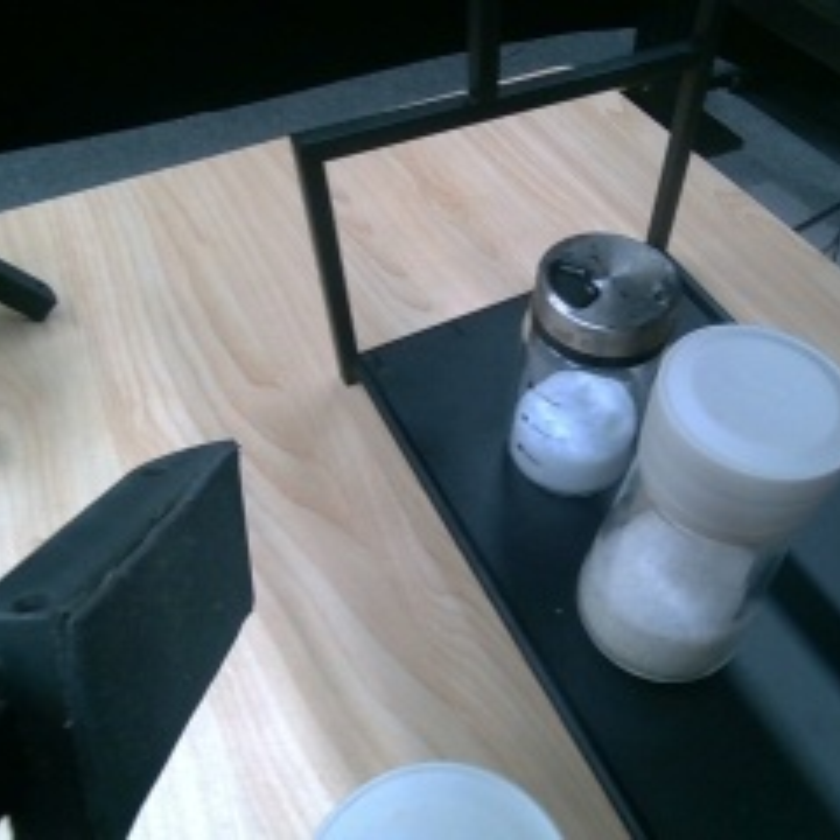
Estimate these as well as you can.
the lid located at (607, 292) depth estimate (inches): 11.1
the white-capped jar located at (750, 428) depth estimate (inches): 7.9
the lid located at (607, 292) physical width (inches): 2.0
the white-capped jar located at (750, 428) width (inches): 1.9
